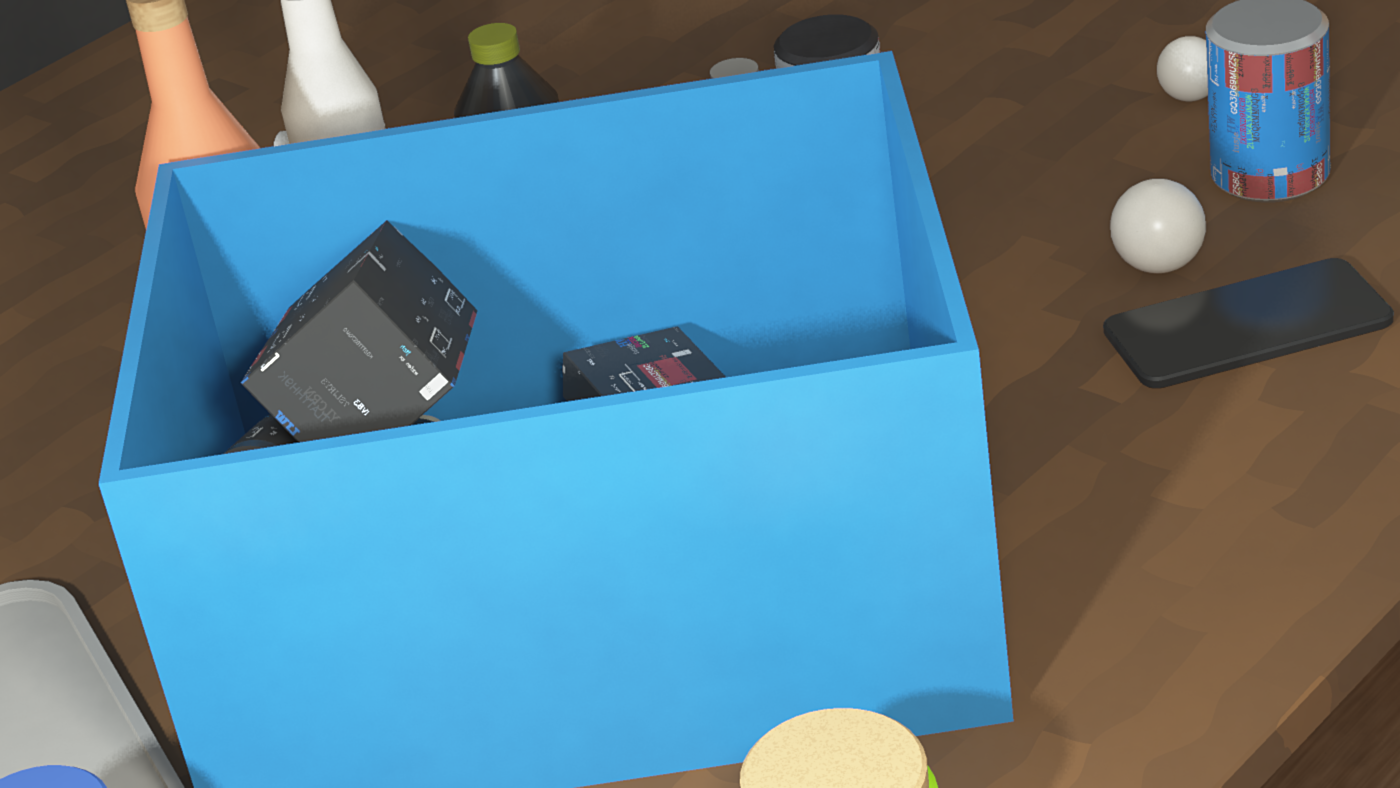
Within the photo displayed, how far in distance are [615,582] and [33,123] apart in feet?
3.05

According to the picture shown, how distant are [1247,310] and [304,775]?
2.051 ft

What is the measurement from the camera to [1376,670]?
2.46m

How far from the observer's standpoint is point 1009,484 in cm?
153.1

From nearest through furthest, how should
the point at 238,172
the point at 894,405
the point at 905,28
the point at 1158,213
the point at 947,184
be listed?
the point at 894,405 → the point at 238,172 → the point at 1158,213 → the point at 947,184 → the point at 905,28

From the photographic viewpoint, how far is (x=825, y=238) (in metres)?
1.55

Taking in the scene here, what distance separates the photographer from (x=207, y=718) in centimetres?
133.2

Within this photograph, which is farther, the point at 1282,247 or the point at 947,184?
the point at 947,184

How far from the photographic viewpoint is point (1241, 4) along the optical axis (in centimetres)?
172.5

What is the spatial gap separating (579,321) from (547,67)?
1.645ft

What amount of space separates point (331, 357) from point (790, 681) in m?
0.27

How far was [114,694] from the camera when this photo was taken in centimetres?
146.4

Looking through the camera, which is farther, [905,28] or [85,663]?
[905,28]

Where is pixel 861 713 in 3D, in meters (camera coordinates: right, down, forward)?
(0.072, 0.143, 1.242)

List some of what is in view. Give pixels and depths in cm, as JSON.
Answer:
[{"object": "ball", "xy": [1184, 69], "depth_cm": 183.0}]

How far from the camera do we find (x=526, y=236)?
1.53 meters

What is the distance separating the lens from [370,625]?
1.31 metres

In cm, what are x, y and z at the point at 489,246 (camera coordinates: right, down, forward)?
(-11.6, -8.1, 153.6)
